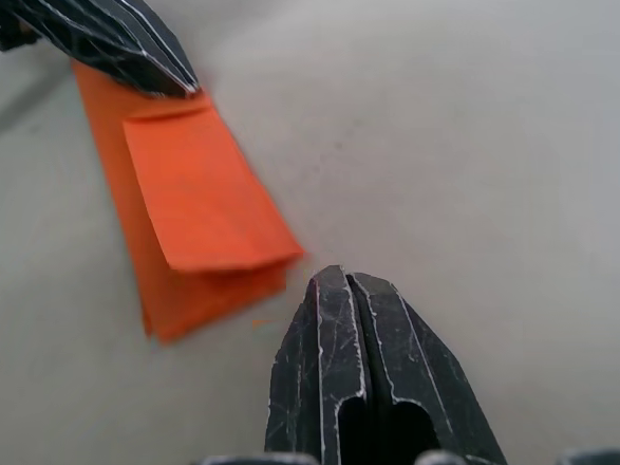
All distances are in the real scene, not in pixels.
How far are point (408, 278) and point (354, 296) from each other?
0.03 metres

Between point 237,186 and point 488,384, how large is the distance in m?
0.08

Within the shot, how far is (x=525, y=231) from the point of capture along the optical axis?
10.0 cm

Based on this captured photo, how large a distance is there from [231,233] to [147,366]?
38 mm

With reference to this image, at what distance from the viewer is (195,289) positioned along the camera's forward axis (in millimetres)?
105

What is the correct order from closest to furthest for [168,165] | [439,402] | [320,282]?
[439,402] < [320,282] < [168,165]

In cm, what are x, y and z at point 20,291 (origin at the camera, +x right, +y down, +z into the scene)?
(-7.7, 1.6, 11.1)

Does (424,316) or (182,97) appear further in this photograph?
(182,97)

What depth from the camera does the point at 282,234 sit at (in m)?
0.11

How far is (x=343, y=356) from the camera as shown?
0.212 ft

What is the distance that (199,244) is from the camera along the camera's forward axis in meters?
0.11

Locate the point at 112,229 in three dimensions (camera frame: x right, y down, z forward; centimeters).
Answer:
(-5.6, -0.1, 11.9)

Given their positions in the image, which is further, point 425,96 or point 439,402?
point 425,96

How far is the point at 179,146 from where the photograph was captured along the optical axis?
130mm

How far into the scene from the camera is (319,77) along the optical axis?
0.14m

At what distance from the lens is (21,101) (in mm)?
152

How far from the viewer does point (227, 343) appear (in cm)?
9.8

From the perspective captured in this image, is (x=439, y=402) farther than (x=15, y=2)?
No

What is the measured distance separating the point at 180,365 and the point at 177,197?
0.152 feet

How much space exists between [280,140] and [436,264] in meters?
0.06

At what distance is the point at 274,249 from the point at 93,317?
48 mm

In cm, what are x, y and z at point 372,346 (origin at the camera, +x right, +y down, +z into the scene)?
(1.0, 1.8, 6.7)

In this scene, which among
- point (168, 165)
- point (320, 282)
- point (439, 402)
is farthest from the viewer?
point (168, 165)
